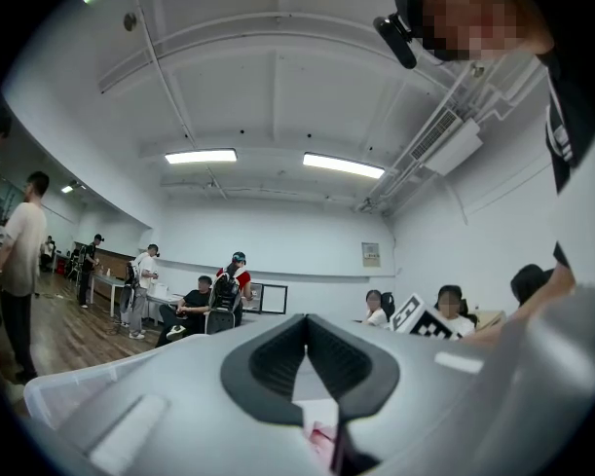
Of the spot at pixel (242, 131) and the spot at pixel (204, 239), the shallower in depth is the spot at pixel (242, 131).
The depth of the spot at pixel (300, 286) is 2.72 meters.
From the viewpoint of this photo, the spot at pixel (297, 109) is 1.62 meters away.
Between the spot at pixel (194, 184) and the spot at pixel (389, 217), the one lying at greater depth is the spot at pixel (389, 217).
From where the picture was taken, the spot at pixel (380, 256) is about 2.97 meters away.
